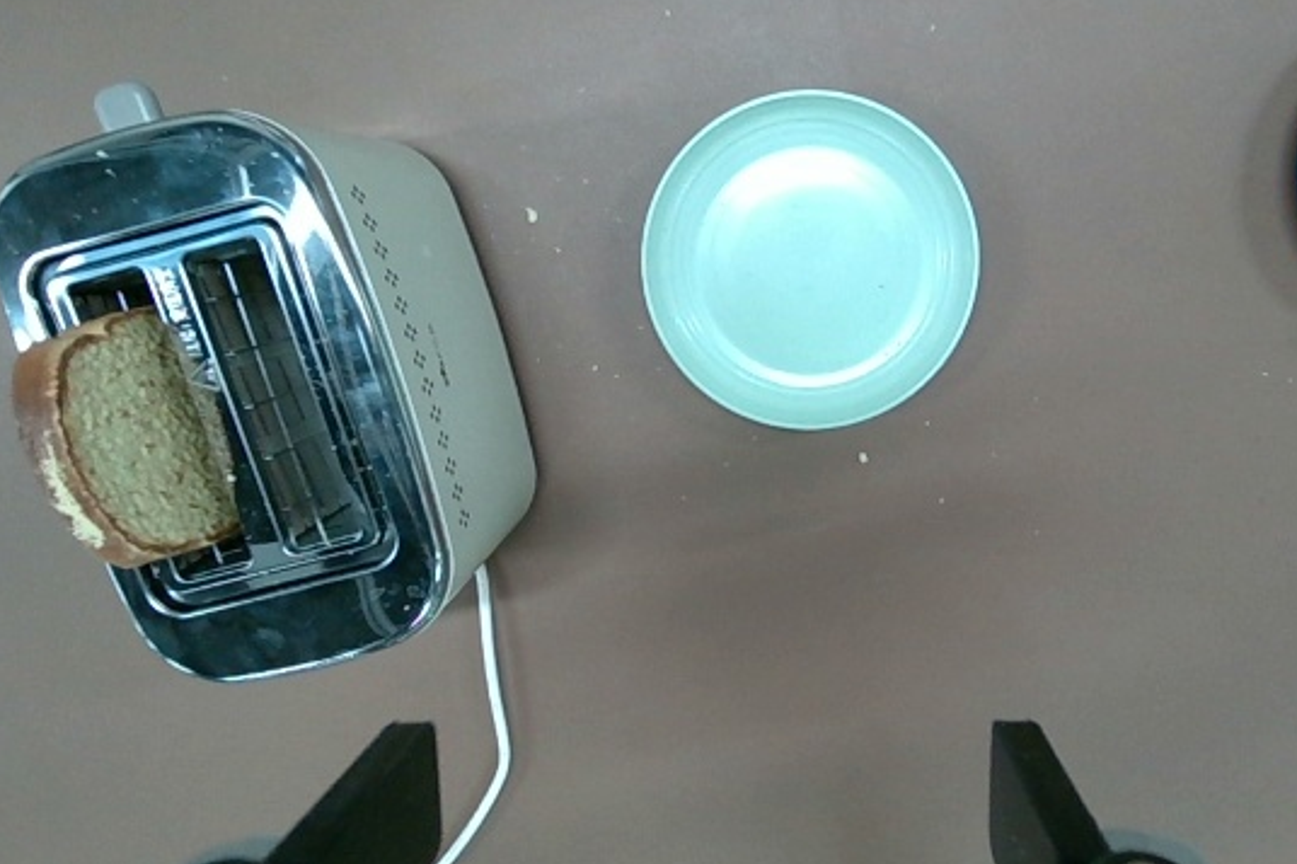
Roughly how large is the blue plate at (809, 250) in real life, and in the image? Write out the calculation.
Actual span ≈ 19.8 cm
Edge pixels: (757, 100), (863, 419)
Apparent span = sqrt((863 - 757)^2 + (419 - 100)^2) = 336 px
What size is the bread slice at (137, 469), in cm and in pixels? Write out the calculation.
Actual span ≈ 10.0 cm
Edge pixels: (79, 328), (173, 554)
Apparent span = sqrt((173 - 79)^2 + (554 - 328)^2) = 245 px
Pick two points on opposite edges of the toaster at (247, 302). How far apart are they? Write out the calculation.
Actual span ≈ 24.4 cm
Edge pixels: (172, 117), (387, 644)
Apparent span = sqrt((387 - 172)^2 + (644 - 117)^2) = 569 px
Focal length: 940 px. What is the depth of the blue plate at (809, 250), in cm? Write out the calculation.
Distance = focal length * actual span / apparent span = 940 * 19.8 / 336 = 55.4 cm
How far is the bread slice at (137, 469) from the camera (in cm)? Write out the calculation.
Distance = focal length * actual span / apparent span = 940 * 10.0 / 245 = 38.4 cm
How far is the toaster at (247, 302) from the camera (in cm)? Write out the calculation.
Distance = focal length * actual span / apparent span = 940 * 24.4 / 569 = 40.3 cm
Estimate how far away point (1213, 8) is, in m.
0.55
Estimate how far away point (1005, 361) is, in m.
0.58
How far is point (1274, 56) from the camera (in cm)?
55.4
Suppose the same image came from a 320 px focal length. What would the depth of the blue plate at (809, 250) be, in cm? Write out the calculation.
Distance = focal length * actual span / apparent span = 320 * 19.8 / 336 = 18.9 cm
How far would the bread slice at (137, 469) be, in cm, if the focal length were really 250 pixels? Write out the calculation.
Distance = focal length * actual span / apparent span = 250 * 10.0 / 245 = 10.2 cm
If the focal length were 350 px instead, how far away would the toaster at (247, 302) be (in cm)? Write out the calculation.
Distance = focal length * actual span / apparent span = 350 * 24.4 / 569 = 15.0 cm
